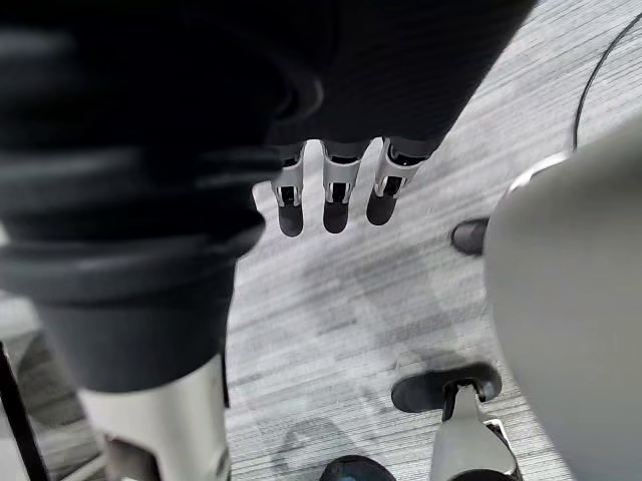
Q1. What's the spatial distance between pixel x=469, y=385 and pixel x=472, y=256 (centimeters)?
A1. They're about 22 centimeters apart.

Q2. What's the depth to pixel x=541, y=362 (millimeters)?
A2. It's about 127 millimeters away.

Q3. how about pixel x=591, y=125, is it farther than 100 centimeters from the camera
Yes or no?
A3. No

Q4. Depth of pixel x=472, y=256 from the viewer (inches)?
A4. Its depth is about 20 inches.

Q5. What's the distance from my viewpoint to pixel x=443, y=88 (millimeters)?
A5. It's roughly 66 millimeters from the lens.

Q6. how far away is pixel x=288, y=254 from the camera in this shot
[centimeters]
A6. Roughly 61 centimeters.

